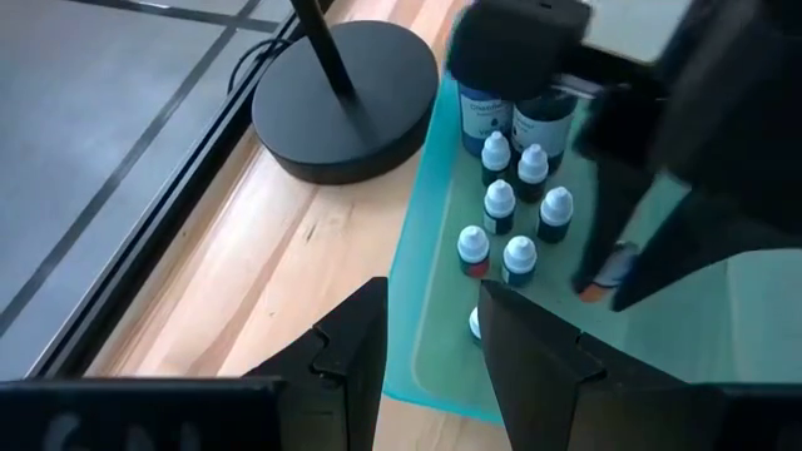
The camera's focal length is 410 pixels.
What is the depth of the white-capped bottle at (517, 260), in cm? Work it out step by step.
True span ≈ 1.8 cm
Edges: (502, 260), (535, 262)
Span in pixels = √((535 − 502)² + (262 − 260)²) = 33 px
Distance from the camera = focal length × true span / span in pixels = 410 × 1.8 / 33 = 22.4 cm
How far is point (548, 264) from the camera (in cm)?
25.3
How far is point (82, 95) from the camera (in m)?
1.982
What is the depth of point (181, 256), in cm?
31.1
